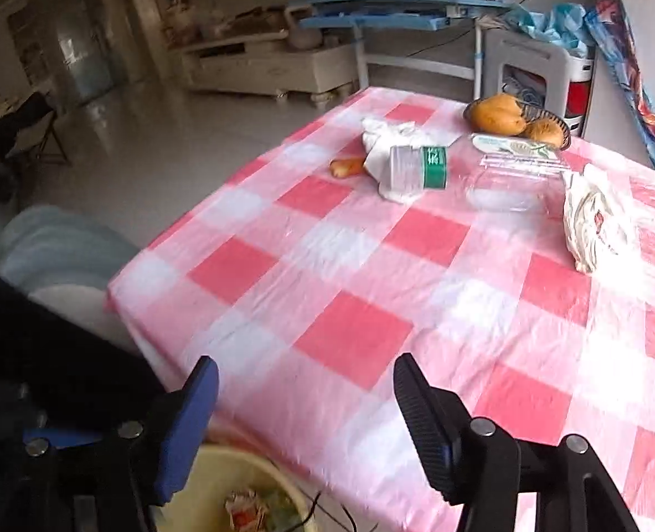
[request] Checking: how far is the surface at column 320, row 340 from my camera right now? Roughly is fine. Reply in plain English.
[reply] The surface at column 320, row 340 is at a depth of 8 inches.
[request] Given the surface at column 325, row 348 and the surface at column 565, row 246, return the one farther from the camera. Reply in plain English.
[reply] Comparing the surface at column 565, row 246 and the surface at column 325, row 348, the more distant object is the surface at column 565, row 246.
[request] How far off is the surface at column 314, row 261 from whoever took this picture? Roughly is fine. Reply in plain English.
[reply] From the viewpoint of this photo, the surface at column 314, row 261 is 10 inches away.
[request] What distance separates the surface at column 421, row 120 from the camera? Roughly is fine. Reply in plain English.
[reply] The distance from the camera to the surface at column 421, row 120 is 16 inches.
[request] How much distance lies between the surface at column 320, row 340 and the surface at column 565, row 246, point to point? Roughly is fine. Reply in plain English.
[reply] The surface at column 320, row 340 and the surface at column 565, row 246 are 9 inches apart.
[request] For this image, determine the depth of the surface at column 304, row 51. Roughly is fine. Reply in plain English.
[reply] Measured from the camera, the surface at column 304, row 51 is 57 inches away.
